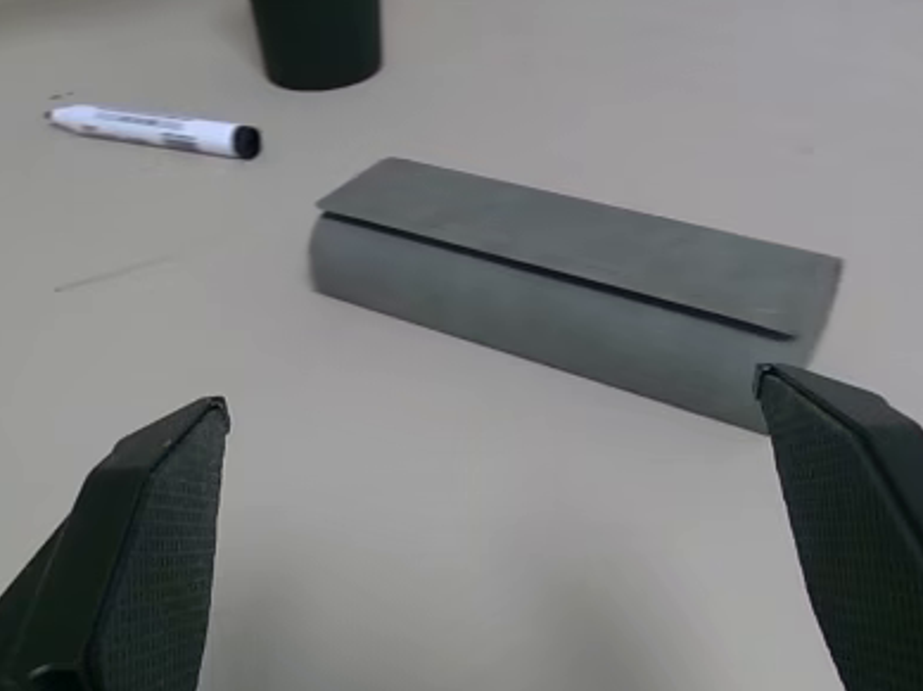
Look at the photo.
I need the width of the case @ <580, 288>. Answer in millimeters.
The case @ <580, 288>: about 50 mm.

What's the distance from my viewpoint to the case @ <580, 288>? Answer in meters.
The case @ <580, 288> sits about 0.245 m away.

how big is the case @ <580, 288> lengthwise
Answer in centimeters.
It's 14.5 cm long.

